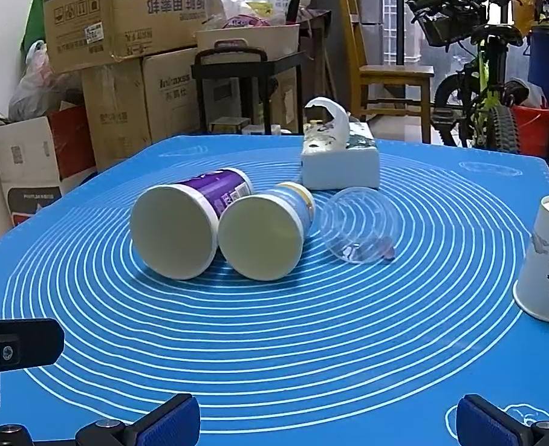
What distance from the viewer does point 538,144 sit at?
1.766 metres

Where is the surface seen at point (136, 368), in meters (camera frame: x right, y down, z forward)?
(-0.088, 0.088, 0.265)

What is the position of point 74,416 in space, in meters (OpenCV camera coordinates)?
(-0.122, 0.108, 0.231)

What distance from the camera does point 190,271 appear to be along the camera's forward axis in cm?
34.7

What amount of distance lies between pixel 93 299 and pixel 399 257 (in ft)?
0.827

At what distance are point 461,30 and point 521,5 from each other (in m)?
0.883

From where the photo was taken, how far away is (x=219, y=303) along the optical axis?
32.1cm

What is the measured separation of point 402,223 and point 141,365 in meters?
0.267

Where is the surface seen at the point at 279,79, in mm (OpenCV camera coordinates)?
(5, -491, 1490)

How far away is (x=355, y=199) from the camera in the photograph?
475 millimetres

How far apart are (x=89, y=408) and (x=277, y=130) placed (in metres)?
0.837

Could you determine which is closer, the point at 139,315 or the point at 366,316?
the point at 366,316

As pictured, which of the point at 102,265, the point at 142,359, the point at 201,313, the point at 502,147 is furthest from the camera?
the point at 502,147

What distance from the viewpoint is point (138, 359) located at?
27.2 centimetres

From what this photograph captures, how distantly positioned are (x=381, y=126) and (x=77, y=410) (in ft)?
7.862

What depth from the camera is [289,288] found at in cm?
33.1

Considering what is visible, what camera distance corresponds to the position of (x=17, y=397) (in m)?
0.247

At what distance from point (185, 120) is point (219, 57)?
0.648 feet

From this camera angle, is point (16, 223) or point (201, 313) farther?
point (16, 223)

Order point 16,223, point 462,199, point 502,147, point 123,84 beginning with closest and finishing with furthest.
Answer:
1. point 462,199
2. point 502,147
3. point 123,84
4. point 16,223

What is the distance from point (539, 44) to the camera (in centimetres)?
179.6

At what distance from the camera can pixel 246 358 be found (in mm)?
264
